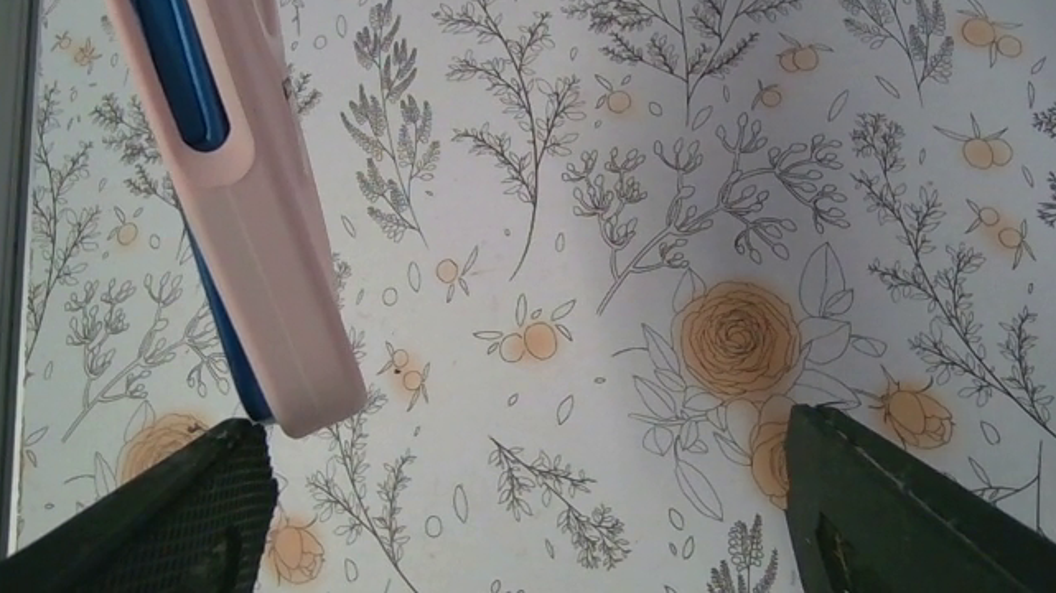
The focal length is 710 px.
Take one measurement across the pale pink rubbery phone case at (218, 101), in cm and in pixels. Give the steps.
Physical span ≈ 1.5 cm
Edges: (149, 126), (281, 79)
Span in pixels = √((281 − 149)² + (126 − 79)²) = 140 px
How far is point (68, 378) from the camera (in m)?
0.269
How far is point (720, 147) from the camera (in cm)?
25.4
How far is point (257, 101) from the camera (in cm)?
8.0
